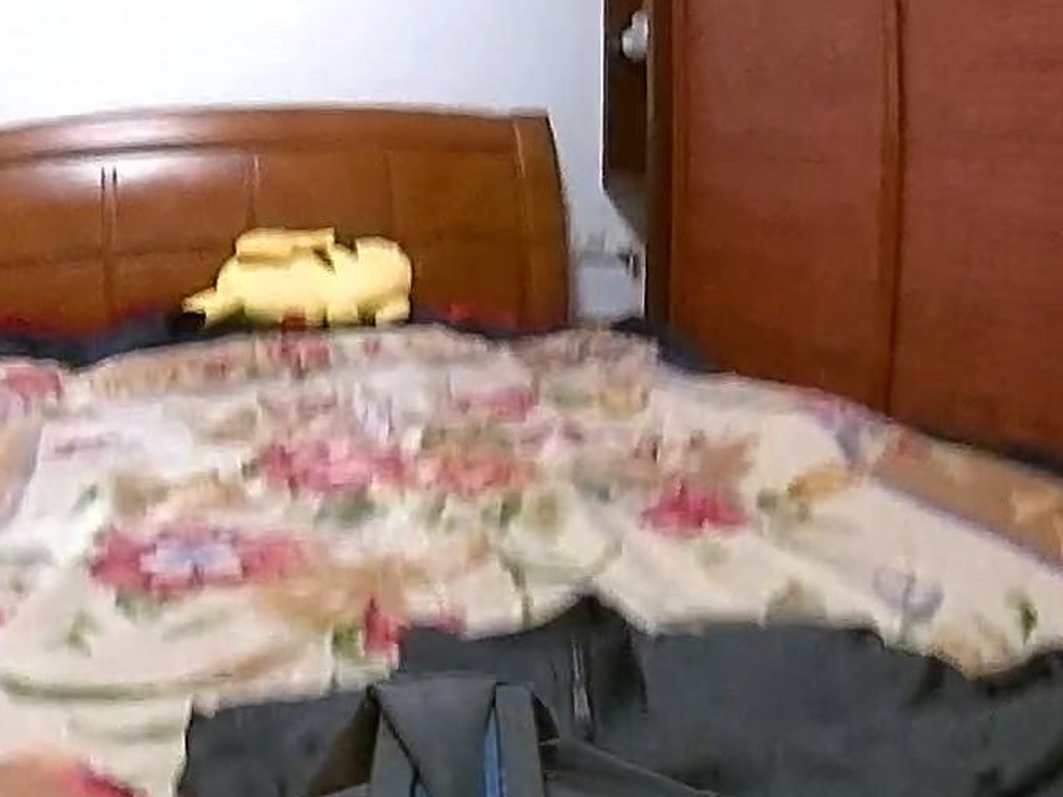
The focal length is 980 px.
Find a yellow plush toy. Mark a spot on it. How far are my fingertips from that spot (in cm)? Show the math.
Where the fingertips would meet: pixel (460, 741), depth ~ 13.1 cm
Yellow plush toy: pixel (309, 278), depth ~ 184.9 cm
Forward = object depth - fingertip depth = 184.9 - 13.1 = 171.8 cm
Right of the fingertips ~ -29.4 cm
Down from the fingertips ~ -43.7 cm
Distance = sqrt(forward**2 + right**2 + down**2) = sqrt(171.8**2 + (-29.4)**2 + (-43.7)**2) = 179.7 cm
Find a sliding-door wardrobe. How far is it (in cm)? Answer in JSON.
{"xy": [989, 54], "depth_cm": 107.2}
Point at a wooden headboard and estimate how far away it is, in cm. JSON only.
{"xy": [249, 194], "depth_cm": 194.6}
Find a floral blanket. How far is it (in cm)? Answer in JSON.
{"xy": [249, 526], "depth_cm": 97.8}
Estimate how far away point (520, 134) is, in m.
2.148
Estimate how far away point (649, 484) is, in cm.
109.2
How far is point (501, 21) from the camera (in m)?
2.089
